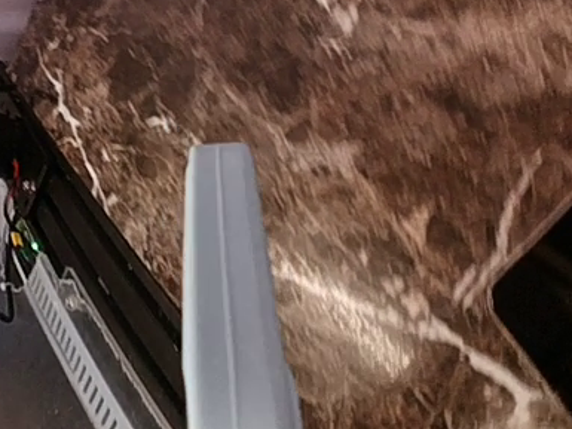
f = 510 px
The picture puts point (125, 392) at a depth of 31.6 cm.
Measured from the camera, point (553, 215) is 18.2 cm away.
As the crow flies, point (373, 368) to point (470, 260) is 6.4 cm.
The estimated distance from point (318, 397) to point (225, 264) is 18.6 cm.
In camera coordinates, point (318, 397) has a depth of 23.3 cm.
The camera sees point (373, 368) at a depth of 21.9 cm.
Depth comparison of point (470, 260) and point (225, 264): the farther is point (470, 260).
Measured from the camera, point (112, 224) is 35.9 cm away.
